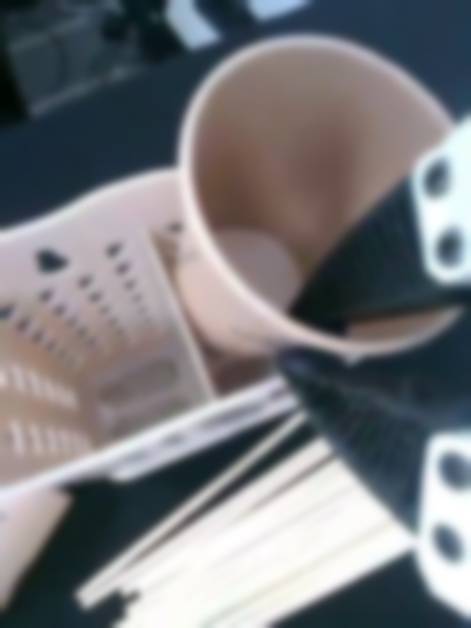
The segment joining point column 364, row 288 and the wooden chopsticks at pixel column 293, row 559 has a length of 0.20 m.
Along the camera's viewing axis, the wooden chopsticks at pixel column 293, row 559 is 0.24 m out.
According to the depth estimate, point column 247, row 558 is 0.24 m from the camera.
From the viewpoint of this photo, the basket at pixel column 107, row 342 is 0.24 m away.
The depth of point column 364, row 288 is 0.10 m.
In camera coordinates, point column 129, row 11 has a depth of 1.08 m.
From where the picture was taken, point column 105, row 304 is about 0.21 m away.
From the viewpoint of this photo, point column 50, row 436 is 0.19 m away.
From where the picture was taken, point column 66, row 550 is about 0.24 m away.
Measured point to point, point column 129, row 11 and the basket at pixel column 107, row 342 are 1.15 m apart.
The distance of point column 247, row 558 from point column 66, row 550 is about 0.10 m.
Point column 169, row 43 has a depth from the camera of 1.04 m.
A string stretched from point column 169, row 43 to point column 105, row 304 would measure 1.05 m.
